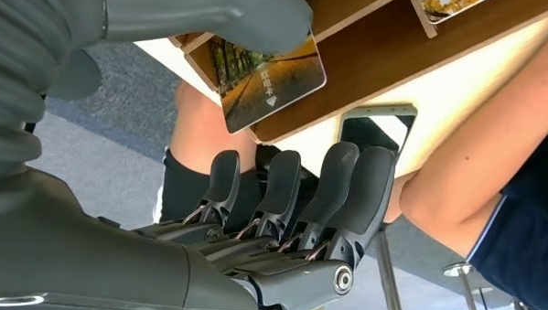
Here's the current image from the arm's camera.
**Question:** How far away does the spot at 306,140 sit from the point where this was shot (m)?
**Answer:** Approx. 0.422m.

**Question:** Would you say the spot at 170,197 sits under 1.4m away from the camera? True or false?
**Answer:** True.

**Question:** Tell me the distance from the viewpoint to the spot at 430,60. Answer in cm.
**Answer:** Approx. 15.4cm.

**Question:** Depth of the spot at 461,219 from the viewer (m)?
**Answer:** Approx. 0.450m.

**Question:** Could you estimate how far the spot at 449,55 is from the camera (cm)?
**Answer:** Approx. 14.9cm.

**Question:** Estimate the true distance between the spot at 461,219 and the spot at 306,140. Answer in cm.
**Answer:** Approx. 21.3cm.

